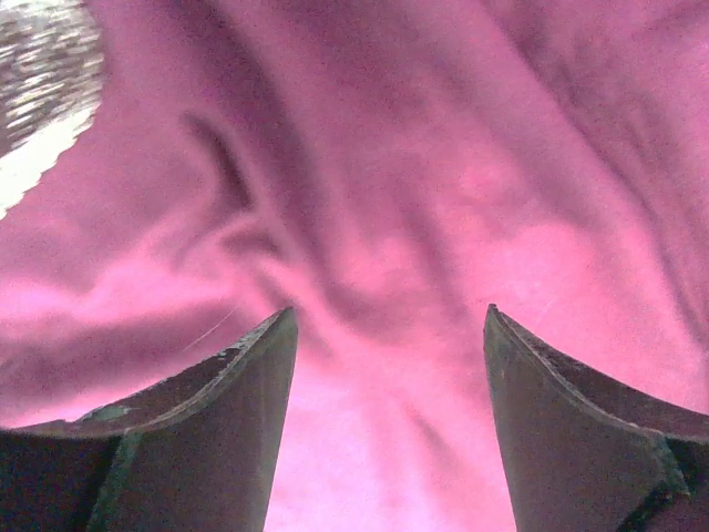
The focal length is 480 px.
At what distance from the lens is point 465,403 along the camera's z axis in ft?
0.654

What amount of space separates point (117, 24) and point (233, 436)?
0.121 meters

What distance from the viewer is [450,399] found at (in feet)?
0.653

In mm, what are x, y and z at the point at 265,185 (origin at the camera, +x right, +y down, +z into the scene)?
(-29, -26, 161)

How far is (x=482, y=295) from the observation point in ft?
0.571

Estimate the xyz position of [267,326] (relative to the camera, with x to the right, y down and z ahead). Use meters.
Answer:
(-0.022, 0.016, 0.127)

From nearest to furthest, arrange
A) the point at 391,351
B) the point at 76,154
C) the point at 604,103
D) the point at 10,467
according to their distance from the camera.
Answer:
the point at 10,467 → the point at 604,103 → the point at 76,154 → the point at 391,351

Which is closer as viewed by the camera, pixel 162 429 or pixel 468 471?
pixel 162 429

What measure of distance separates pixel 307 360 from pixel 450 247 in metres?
0.074

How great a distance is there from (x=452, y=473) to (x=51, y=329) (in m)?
0.181

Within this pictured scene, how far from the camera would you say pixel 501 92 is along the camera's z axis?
0.460 ft

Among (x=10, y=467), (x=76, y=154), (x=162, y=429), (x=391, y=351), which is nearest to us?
(x=10, y=467)

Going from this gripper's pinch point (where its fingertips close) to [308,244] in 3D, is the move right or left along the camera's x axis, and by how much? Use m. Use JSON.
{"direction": "left", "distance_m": 0.027}

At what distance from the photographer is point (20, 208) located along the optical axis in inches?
6.76

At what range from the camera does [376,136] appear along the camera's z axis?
0.150 metres

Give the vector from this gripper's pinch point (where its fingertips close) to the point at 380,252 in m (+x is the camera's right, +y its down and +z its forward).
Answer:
(-0.001, -0.022, 0.020)

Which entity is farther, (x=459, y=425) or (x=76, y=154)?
(x=459, y=425)

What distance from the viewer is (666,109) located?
0.453 ft

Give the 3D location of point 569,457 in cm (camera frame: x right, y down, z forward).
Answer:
(3.5, 3.1, 7.6)

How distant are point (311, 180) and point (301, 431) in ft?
0.380

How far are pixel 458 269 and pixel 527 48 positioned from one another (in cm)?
7.5

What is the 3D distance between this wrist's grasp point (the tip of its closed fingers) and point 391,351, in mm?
44

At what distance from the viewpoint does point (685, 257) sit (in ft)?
0.525

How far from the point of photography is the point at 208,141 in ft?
0.510

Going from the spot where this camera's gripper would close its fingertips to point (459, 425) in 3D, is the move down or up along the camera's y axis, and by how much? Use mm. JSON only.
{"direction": "down", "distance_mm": 53}

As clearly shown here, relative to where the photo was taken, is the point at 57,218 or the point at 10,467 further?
the point at 57,218
